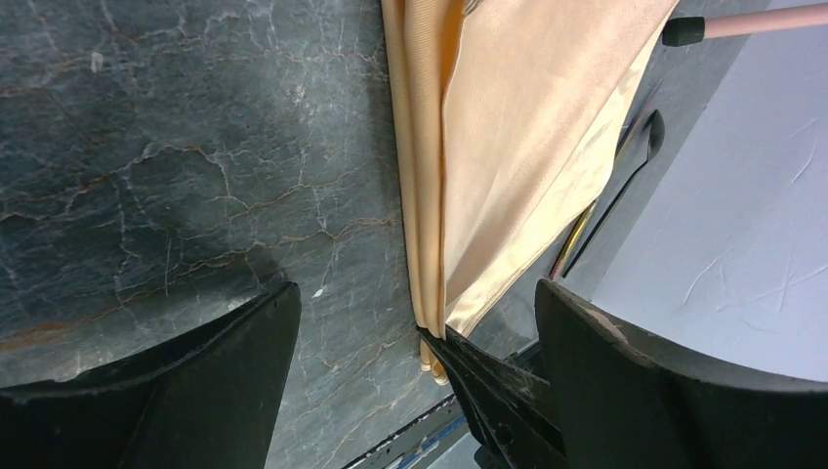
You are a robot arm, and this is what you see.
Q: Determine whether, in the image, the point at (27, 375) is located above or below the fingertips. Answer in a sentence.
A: In the image, the point at (27, 375) is below the fingertips.
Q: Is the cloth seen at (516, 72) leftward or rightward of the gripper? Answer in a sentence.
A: To center on the cloth seen at (516, 72), the arm must translate right.
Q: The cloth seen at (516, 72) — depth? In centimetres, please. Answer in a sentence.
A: Along the camera's viewing axis, the cloth seen at (516, 72) is 19.1 centimeters out.
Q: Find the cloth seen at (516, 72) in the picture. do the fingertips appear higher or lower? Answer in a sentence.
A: The fingertips are lower in the picture.
